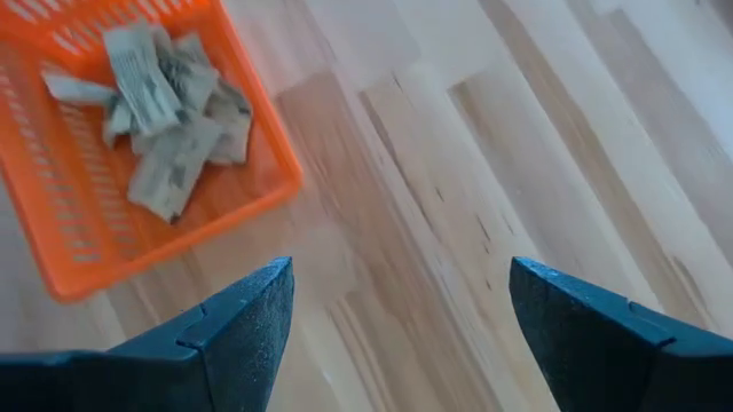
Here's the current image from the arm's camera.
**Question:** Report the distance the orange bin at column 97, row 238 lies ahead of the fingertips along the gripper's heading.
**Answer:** 6 centimeters

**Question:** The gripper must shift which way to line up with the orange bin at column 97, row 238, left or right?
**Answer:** left

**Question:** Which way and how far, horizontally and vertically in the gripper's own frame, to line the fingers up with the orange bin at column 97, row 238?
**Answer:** left by 14 centimeters, then down by 2 centimeters

